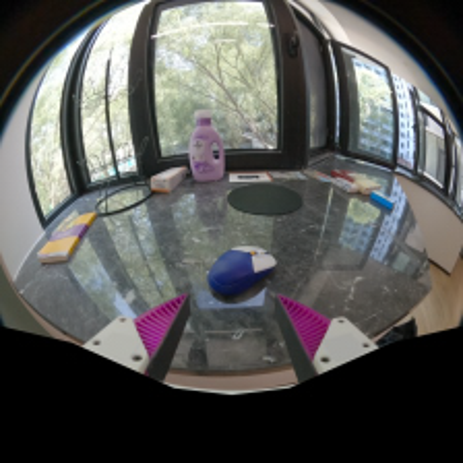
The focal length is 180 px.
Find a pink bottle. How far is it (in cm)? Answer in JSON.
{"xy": [205, 168], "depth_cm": 62.3}
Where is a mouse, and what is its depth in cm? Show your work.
Position in the image: (236, 269)
Opposite edges: (227, 250), (251, 284)
Span in the image = √((251 - 227)² + (284 - 250)²) = 42 px
Actual span ≈ 5.9 cm
Distance = focal length · actual span / span in the image = 180 · 5.9 / 42 = 25.3 cm
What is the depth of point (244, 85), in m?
0.57
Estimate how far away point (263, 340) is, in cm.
18.4
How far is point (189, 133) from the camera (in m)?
0.69
